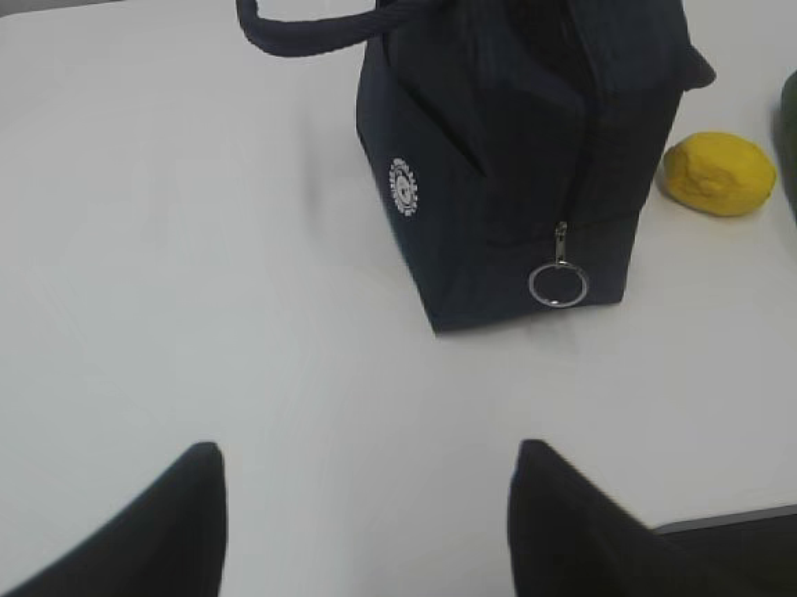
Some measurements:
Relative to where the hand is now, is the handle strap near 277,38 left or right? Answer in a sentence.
The lateral correction needed for the handle strap near 277,38 is to the left.
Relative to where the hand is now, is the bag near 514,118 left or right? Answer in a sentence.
The lateral correction needed for the bag near 514,118 is to the right.
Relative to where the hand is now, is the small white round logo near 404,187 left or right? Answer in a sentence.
The lateral correction needed for the small white round logo near 404,187 is to the right.
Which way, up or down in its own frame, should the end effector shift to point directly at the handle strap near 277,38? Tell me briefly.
It's up.
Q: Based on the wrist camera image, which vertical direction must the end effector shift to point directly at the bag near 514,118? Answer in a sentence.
To point straight at the bag near 514,118, the robot's hand shifts in its camera picture up.
